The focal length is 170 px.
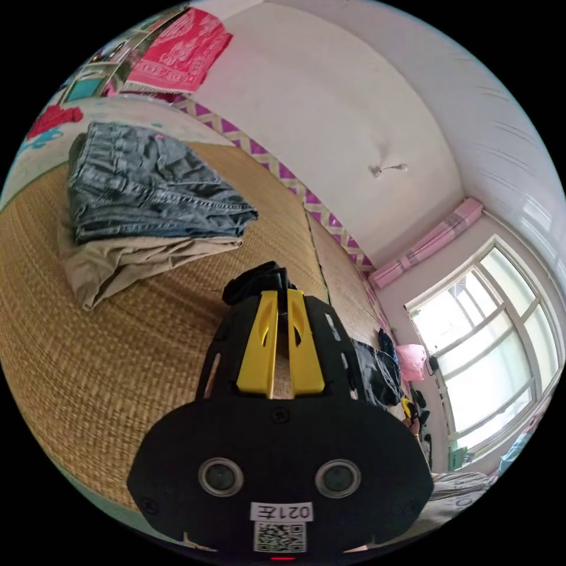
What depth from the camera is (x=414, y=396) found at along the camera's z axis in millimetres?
1139

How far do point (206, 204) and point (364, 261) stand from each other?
2502 mm

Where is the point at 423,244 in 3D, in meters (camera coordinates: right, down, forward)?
(1.924, -0.593, 1.789)

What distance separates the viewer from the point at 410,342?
5.229ft

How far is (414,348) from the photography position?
1.16 meters

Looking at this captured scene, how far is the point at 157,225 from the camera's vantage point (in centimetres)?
22.5

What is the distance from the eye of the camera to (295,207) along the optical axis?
4.452ft

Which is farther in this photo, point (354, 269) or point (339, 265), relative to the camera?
point (354, 269)

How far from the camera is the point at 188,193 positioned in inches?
9.58

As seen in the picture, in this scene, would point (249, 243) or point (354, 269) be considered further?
point (354, 269)

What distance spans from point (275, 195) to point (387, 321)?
6.262 feet

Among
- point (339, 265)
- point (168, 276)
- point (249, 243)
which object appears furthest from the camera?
point (339, 265)

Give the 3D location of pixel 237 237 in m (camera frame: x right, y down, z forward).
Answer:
(-0.127, -0.134, 0.427)

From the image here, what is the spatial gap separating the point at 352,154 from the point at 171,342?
7.153ft

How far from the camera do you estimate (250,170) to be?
3.485 feet

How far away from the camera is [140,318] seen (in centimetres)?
18.8

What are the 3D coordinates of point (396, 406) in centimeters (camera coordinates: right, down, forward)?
(66.2, 70.8, 70.0)

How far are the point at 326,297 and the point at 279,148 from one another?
1708 mm

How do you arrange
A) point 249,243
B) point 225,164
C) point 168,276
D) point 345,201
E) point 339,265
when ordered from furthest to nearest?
point 345,201 → point 339,265 → point 225,164 → point 249,243 → point 168,276

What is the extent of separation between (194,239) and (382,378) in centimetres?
90.7

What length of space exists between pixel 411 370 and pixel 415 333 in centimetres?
76.8

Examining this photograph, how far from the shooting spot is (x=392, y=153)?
1.31 m

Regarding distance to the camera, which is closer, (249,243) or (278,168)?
(249,243)
